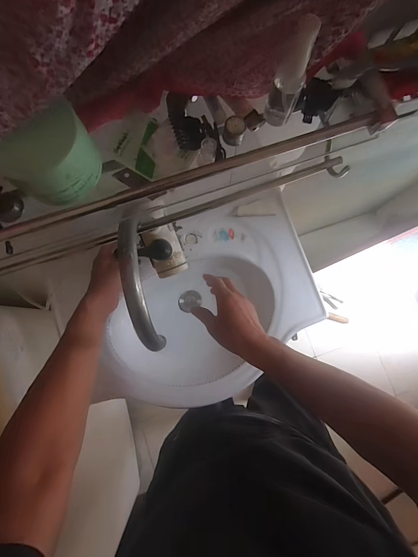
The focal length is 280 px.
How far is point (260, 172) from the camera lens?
1.949 feet

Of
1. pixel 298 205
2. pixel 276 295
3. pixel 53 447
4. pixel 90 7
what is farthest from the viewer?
pixel 298 205

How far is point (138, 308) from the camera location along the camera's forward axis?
31.3 centimetres

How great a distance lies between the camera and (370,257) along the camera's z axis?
1.501 meters

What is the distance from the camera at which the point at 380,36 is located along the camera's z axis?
338 millimetres

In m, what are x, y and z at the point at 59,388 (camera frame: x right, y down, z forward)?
(-0.194, 0.143, 0.367)

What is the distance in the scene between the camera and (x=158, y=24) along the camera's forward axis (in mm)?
214

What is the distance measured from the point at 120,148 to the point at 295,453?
1.455 ft

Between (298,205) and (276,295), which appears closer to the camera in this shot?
(276,295)

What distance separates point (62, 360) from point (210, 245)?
40.4cm

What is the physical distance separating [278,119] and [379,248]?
142.7 cm

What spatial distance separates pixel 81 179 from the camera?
0.891ft

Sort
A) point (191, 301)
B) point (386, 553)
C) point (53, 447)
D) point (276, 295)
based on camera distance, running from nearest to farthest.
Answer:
point (386, 553) → point (53, 447) → point (276, 295) → point (191, 301)

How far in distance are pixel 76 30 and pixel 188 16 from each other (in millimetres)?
83

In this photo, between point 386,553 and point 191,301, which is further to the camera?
point 191,301

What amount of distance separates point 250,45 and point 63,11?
0.175 m

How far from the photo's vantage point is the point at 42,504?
0.282m

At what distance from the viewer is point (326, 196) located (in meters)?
1.294

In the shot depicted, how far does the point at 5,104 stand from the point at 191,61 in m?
0.171

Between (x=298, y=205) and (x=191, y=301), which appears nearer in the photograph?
(x=191, y=301)

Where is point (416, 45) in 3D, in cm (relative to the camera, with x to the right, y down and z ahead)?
(23.6, -26.5, 32.2)

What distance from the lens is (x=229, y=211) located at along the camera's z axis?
0.680 metres

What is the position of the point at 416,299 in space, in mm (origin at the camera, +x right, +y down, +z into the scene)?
(1013, 102, 1382)
